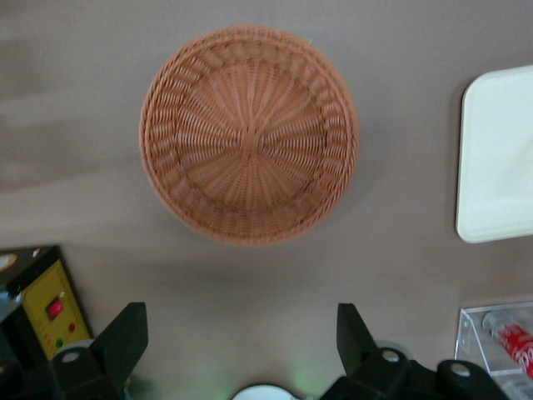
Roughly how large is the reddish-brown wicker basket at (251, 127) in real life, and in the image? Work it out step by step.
Physical size ≈ 28.8 cm
Edges: (171, 57), (327, 212)
Size in pixels = √((327 - 171)² + (212 - 57)²) = 220 px
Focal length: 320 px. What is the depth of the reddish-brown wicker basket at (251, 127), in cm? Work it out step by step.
Depth = focal length · physical size / size in pixels = 320 · 28.8 / 220 = 41.9 cm
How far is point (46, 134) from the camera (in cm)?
47.8
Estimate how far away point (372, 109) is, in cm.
46.9
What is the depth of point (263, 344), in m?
0.63
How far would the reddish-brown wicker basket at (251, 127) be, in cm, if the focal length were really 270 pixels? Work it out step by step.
Depth = focal length · physical size / size in pixels = 270 · 28.8 / 220 = 35.3 cm
